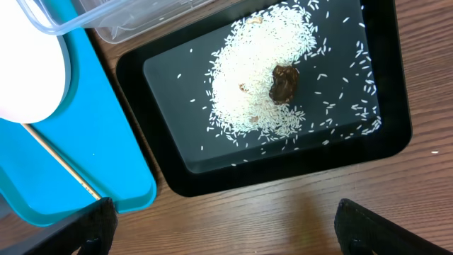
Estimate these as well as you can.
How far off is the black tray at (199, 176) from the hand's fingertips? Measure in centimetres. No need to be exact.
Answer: 23cm
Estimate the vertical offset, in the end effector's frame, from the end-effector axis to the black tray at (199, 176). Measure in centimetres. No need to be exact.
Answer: 13cm down
